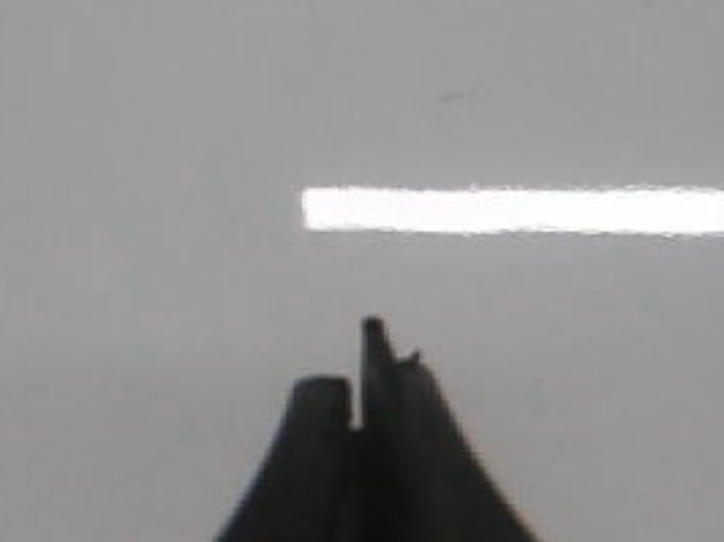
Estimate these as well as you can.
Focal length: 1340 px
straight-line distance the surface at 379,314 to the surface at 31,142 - 10 cm
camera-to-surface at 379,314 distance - 33 cm
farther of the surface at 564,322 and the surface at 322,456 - The surface at 564,322
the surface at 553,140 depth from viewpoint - 33 cm
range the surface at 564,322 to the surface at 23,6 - 16 cm
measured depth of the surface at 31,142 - 33 cm
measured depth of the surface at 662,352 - 33 cm
